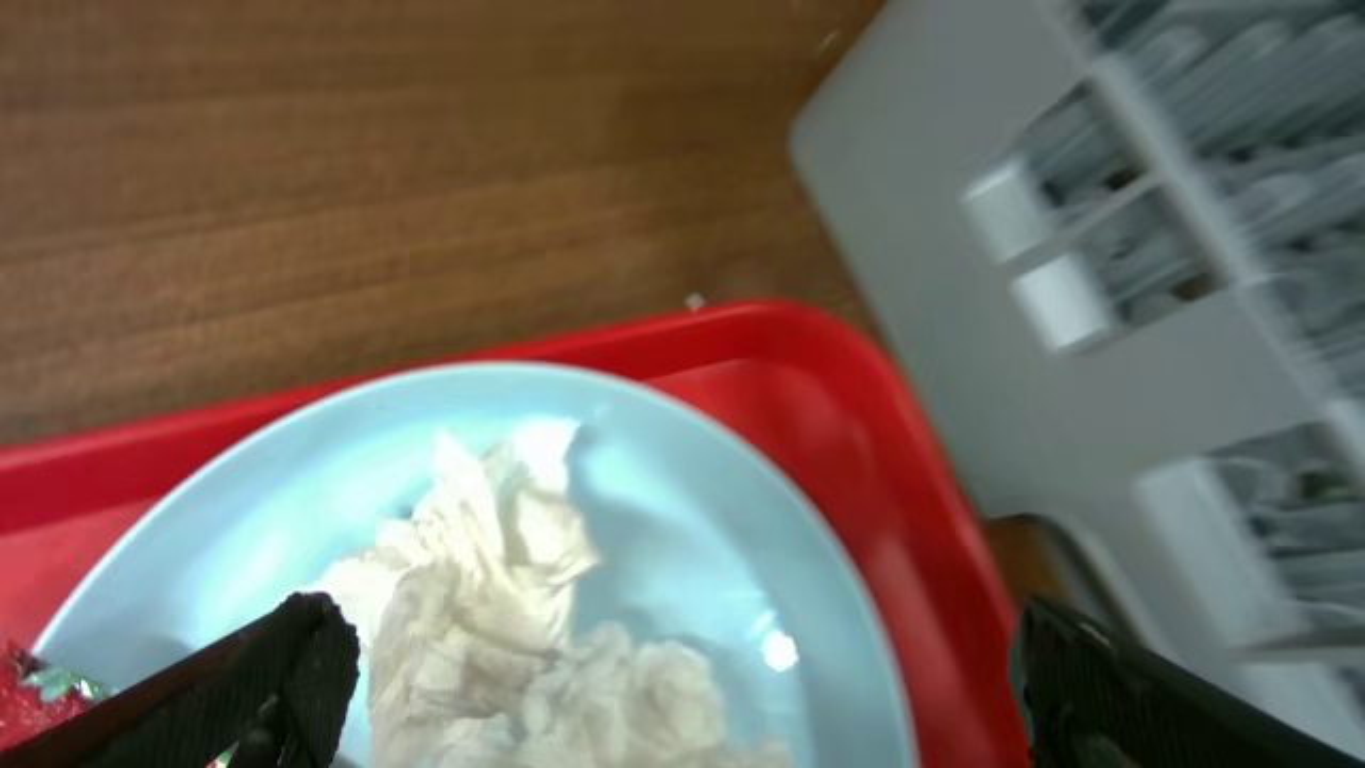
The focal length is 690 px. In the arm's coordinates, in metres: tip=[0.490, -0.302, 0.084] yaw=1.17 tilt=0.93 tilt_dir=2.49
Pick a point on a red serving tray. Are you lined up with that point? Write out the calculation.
Red serving tray: pixel (760, 361)
Going straight down, the gripper lands at: (574, 659)
Offset right in the image ≈ 0.053 m
Offset up in the image ≈ 0.089 m
Image right, in the arm's axes = (cos(yaw), sin(yaw)) = (cos(1.17), sin(1.17)) = (0.390, 0.921)
Image up, in the arm's axes = (-sin(yaw), cos(yaw)) = (-0.921, 0.390)
Move = offset right · image right + offset up · image up = 0.053 · (0.390, 0.921) + 0.089 · (-0.921, 0.390) = (-0.061, 0.084) m
Goal = tip + move = (0.490, -0.302) + (-0.061, 0.084) = (0.429, -0.218) m
Length of the move = √((-0.061)² + 0.084²) = 0.104 m
Lined up (within 0.02 m)? 0.104 ≥ 0.02, so no
